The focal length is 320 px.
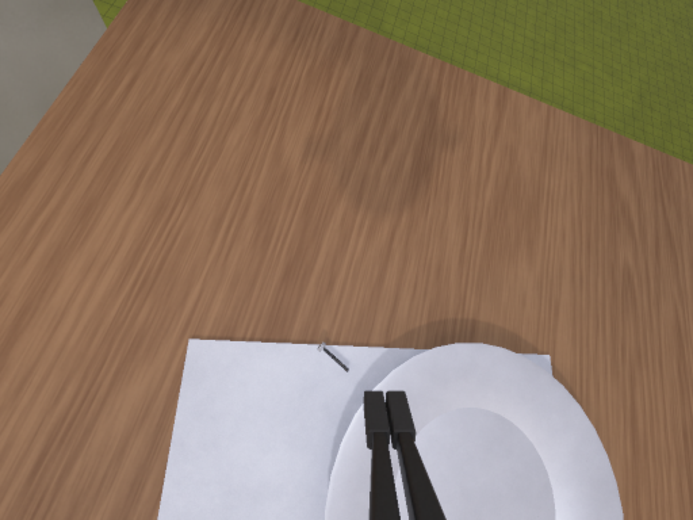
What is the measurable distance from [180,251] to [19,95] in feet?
1.025

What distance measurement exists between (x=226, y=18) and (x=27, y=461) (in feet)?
1.207

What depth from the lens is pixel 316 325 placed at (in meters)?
0.238

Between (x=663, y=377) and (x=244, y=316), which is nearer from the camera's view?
(x=244, y=316)

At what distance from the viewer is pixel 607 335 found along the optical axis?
11.44 inches

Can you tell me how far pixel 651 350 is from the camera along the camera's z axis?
0.973 feet

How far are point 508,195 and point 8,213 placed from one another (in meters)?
0.399

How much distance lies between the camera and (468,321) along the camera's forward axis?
0.869ft

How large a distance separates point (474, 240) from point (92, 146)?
0.317m

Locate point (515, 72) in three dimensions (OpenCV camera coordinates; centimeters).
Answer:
(76.2, -84.8, 144.2)

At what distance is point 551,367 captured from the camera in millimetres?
269

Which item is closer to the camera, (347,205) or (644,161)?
(347,205)

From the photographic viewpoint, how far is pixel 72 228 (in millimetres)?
221

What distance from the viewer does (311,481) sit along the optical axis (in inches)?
8.14

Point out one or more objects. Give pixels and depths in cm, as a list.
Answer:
- plate [486,442]: 23.4 cm
- bolt [322,348]: 22.5 cm

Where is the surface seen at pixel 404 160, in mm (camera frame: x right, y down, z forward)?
(54, -93, 297)

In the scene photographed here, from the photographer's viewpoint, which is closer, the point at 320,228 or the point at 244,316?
the point at 244,316

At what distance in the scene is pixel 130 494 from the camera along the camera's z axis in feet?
0.615
